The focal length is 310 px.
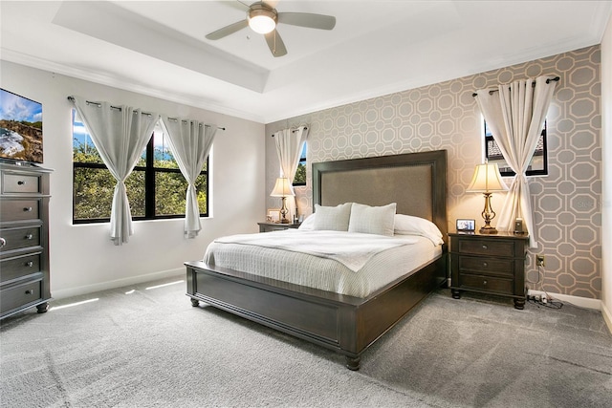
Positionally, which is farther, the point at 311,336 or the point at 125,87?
the point at 125,87

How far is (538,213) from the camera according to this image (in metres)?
3.31

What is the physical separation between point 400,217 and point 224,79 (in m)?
2.81

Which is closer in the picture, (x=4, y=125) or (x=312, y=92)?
(x=4, y=125)

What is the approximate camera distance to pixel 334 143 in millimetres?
4980

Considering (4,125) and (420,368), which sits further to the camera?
(4,125)

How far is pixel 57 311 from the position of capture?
3.05 m

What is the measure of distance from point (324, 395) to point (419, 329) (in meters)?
1.19

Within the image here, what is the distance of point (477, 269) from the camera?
3260 millimetres

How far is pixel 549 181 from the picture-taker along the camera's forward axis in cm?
326

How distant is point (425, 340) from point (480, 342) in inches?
15.8

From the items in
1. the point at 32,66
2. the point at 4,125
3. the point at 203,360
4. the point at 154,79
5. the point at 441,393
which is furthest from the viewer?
the point at 154,79

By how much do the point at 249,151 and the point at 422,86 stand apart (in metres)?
3.02

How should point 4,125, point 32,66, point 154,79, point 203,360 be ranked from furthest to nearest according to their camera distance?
1. point 154,79
2. point 32,66
3. point 4,125
4. point 203,360

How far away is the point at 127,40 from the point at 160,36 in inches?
14.0

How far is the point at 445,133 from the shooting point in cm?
393

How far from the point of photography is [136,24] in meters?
3.15

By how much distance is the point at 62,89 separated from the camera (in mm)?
3547

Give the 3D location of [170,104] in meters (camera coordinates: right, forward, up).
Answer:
(-1.95, 4.53, 1.43)

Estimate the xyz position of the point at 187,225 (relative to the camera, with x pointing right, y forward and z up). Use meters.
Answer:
(-1.73, 4.60, -0.31)

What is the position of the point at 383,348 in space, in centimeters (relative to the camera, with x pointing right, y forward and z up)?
(56, 226, -104)

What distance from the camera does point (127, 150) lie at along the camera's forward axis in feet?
13.0

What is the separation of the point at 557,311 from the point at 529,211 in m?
0.99
